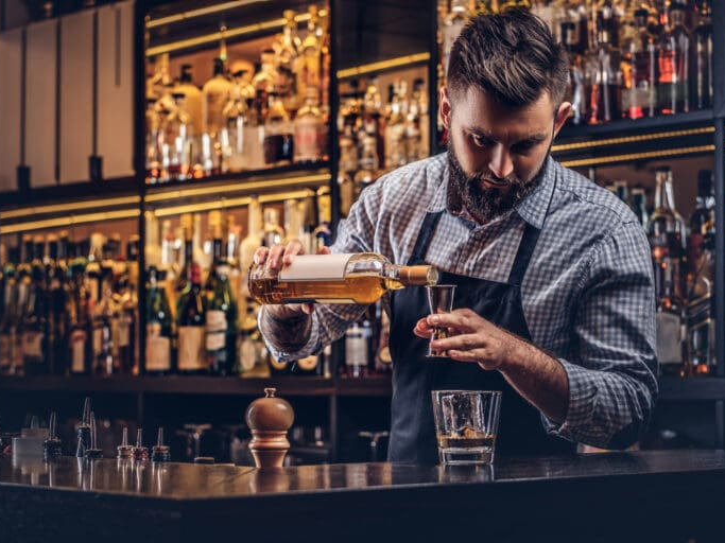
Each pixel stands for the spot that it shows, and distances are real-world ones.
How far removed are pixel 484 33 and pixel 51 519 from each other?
3.71 ft

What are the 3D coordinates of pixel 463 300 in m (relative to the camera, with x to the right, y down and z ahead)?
(0.18, 0.05, 2.14)

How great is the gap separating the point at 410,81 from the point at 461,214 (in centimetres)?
147

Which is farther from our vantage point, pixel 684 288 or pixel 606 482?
pixel 684 288

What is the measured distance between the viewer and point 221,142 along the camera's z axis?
384cm

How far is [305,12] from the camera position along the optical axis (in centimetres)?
373

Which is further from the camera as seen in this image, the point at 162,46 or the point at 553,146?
the point at 162,46

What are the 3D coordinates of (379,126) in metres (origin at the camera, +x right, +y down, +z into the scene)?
(0.05, -0.42, 3.55)

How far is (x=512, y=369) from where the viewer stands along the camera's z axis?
5.57 ft

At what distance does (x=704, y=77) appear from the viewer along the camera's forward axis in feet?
9.25

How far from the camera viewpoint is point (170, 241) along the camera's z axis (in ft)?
13.0

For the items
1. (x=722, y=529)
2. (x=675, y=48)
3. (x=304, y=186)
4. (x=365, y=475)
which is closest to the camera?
(x=365, y=475)

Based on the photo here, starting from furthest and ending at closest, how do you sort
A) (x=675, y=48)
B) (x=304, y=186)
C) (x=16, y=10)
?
(x=16, y=10) > (x=304, y=186) > (x=675, y=48)

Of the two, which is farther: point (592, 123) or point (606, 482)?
point (592, 123)

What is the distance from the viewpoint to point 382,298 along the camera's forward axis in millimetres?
2316

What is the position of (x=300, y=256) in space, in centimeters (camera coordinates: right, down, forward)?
(-9, -2, 177)

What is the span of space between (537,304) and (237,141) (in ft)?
6.21

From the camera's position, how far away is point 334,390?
3334 mm

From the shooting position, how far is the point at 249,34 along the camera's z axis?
12.8ft

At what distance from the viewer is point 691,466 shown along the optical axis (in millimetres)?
1669

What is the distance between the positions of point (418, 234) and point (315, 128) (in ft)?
4.42

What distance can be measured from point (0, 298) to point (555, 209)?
2984mm

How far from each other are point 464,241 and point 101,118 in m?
2.51
